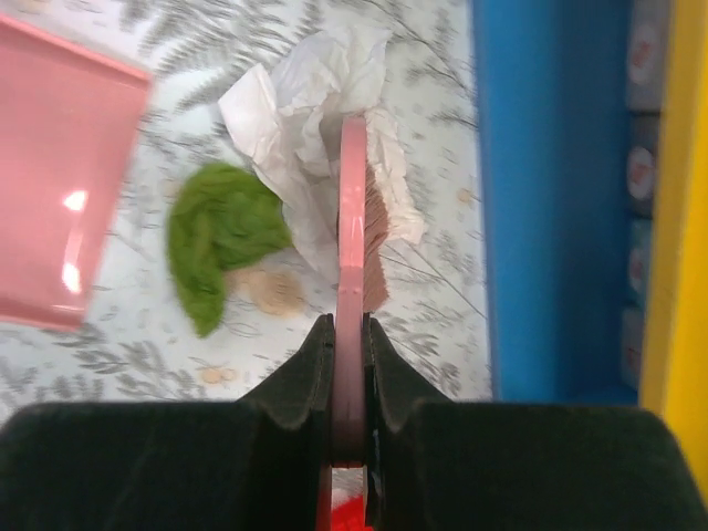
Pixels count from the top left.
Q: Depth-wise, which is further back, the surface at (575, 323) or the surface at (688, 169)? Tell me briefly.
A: the surface at (575, 323)
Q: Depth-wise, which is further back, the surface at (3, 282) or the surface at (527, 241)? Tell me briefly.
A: the surface at (527, 241)
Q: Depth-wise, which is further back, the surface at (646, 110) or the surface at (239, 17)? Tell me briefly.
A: the surface at (646, 110)
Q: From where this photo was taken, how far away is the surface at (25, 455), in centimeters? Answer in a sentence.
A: The camera is 3.2 centimetres from the surface at (25, 455).
